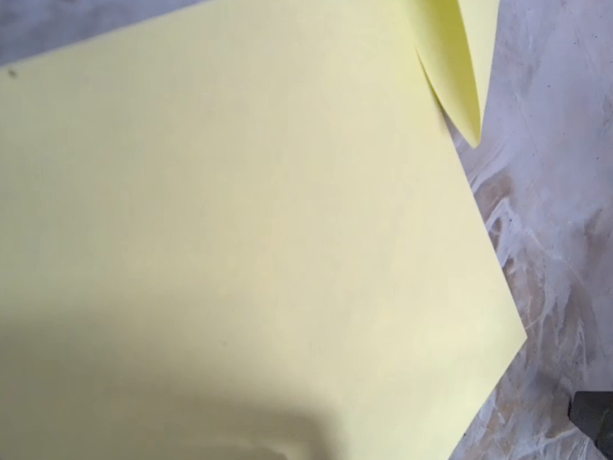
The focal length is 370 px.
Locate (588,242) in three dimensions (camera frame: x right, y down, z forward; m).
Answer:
(0.148, 0.007, 0.186)

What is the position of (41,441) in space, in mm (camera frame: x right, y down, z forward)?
(-47, 36, 67)

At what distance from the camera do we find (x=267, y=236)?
93 mm

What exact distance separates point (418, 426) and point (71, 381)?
0.10 metres

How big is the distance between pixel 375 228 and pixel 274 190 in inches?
1.32

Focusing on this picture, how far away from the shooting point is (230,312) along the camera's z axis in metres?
0.09

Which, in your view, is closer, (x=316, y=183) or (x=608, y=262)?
(x=316, y=183)

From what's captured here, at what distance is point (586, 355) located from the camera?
7.01 inches

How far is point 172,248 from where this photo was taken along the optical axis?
8.2 cm

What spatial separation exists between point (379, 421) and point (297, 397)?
0.03m

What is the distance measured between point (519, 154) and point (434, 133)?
0.179 feet

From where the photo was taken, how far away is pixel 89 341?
0.238 ft

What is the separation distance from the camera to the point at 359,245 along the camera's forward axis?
108mm

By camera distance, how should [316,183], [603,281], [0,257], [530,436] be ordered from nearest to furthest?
[0,257]
[316,183]
[530,436]
[603,281]

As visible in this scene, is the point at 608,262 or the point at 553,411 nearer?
the point at 553,411

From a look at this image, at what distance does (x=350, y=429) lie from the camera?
10.1 cm

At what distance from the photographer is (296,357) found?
0.309 ft

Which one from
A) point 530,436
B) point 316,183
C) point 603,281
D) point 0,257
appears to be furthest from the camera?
point 603,281

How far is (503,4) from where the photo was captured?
15.6 cm

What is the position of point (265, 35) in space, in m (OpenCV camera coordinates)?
(-0.009, -0.043, 0.098)

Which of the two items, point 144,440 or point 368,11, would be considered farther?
point 368,11

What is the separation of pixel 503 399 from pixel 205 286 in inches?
4.98

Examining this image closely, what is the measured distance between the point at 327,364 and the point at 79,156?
0.232ft
